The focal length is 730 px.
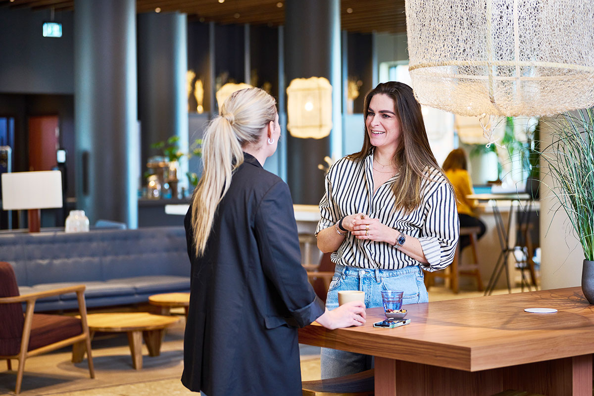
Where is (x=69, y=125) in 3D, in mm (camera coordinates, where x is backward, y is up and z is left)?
(-15258, 1502, 4753)

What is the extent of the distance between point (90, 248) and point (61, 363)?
52.6 inches

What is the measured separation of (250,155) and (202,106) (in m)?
13.6

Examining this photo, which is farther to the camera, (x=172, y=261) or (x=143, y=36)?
(x=143, y=36)

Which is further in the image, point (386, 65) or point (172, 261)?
point (386, 65)

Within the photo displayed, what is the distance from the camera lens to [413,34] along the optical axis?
228 centimetres

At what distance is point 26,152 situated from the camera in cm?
1541

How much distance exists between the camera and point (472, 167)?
57.5 feet

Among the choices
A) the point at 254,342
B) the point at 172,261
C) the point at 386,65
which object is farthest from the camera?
the point at 386,65

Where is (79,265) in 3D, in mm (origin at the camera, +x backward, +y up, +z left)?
(-6559, -606, 1945)

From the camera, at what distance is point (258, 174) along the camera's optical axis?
204 cm

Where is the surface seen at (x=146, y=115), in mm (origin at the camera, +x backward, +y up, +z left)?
(-14055, 1592, 2885)

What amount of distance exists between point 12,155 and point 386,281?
557 inches

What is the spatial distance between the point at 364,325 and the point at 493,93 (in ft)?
2.64

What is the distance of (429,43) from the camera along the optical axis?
7.15 ft

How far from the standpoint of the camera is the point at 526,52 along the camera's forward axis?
79.4 inches

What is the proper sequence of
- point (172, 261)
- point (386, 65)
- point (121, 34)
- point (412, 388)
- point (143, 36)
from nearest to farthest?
point (412, 388), point (172, 261), point (121, 34), point (143, 36), point (386, 65)

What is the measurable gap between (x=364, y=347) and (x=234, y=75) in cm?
1420

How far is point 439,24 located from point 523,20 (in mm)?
246

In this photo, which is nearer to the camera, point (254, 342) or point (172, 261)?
point (254, 342)

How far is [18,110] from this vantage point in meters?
15.4

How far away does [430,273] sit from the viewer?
8547mm

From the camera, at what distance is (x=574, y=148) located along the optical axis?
283cm
